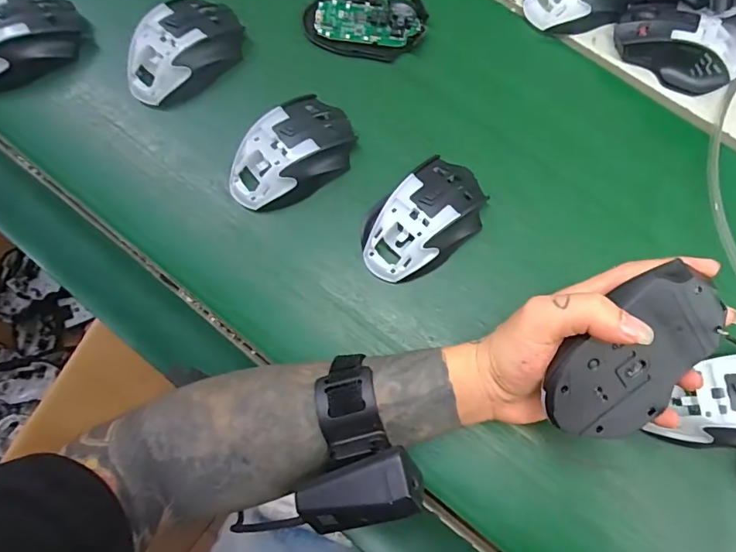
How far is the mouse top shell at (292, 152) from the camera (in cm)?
39.9
